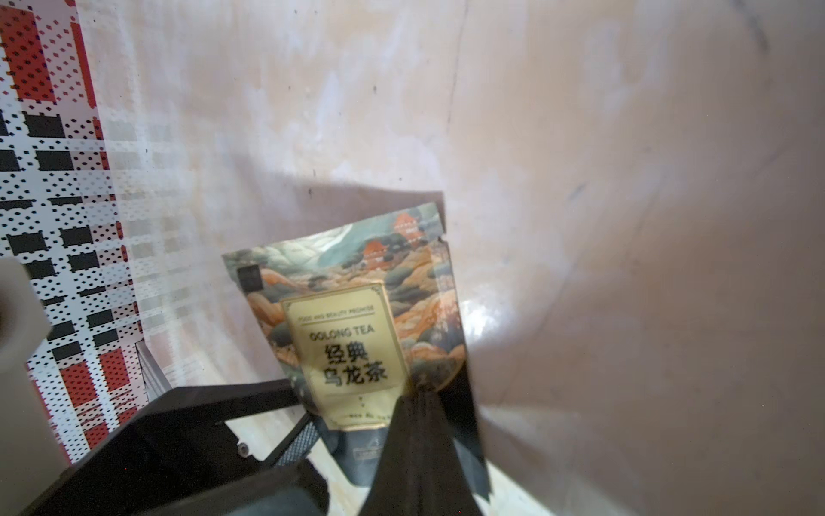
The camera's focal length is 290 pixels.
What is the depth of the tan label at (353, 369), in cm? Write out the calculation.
Actual size ≈ 4.8 cm
Edges: (331, 290), (369, 427)
Size in pixels = sqrt((369 - 331)^2 + (427 - 290)^2) = 142 px
Distance from the camera = focal length * actual size / size in pixels = 290 * 4.8 / 142 = 9.8 cm
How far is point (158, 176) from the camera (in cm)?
21.1
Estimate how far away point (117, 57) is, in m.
0.210
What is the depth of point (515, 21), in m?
0.060
